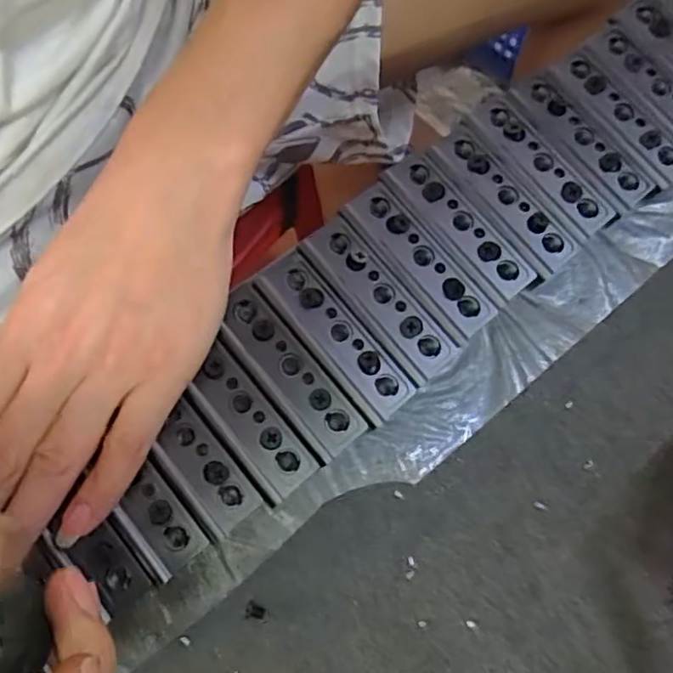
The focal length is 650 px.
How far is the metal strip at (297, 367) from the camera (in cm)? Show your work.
Edges: (228, 301), (347, 444)
Actual size: about 8.5 cm
Size in pixels = sqrt((347 - 228)^2 + (444 - 301)^2) = 186 px
Distance from the camera = focal length * actual size / size in pixels = 650 * 8.5 / 186 = 29.7 cm
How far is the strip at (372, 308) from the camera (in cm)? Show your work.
Edges: (318, 230), (443, 372)
Actual size: about 9.1 cm
Size in pixels = sqrt((443 - 318)^2 + (372 - 230)^2) = 189 px
Distance from the camera = focal length * actual size / size in pixels = 650 * 9.1 / 189 = 31.3 cm
